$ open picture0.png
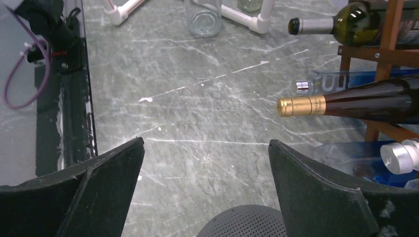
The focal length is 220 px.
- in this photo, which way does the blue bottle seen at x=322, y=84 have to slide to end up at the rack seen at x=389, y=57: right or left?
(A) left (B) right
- B
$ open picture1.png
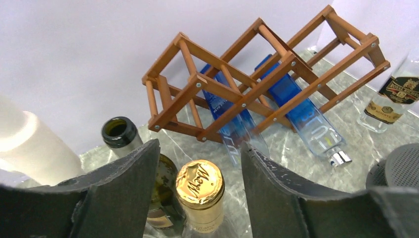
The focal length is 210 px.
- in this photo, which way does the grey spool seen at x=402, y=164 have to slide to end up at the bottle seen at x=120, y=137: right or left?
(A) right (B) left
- B
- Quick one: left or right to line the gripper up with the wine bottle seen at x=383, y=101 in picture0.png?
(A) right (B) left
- A
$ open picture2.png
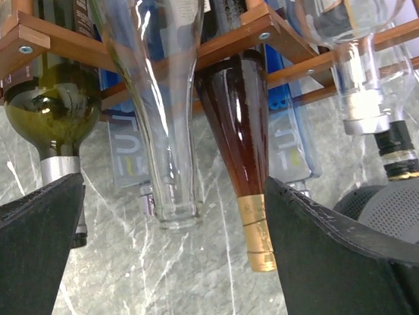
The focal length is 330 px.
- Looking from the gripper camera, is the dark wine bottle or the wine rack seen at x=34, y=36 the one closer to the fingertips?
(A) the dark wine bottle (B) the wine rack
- B
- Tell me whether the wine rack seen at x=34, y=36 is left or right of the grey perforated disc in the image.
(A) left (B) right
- A
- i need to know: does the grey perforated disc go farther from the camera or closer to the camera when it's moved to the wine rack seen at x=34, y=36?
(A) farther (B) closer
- B
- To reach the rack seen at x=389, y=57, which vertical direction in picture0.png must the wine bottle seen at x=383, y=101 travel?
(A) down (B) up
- B
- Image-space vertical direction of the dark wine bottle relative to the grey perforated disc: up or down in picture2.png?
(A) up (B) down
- A
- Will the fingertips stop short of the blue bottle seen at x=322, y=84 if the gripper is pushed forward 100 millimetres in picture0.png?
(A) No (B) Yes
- B
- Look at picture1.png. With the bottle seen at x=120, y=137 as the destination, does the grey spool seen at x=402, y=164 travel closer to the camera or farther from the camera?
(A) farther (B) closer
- B
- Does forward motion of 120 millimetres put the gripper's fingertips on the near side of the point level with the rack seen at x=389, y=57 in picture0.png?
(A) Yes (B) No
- A
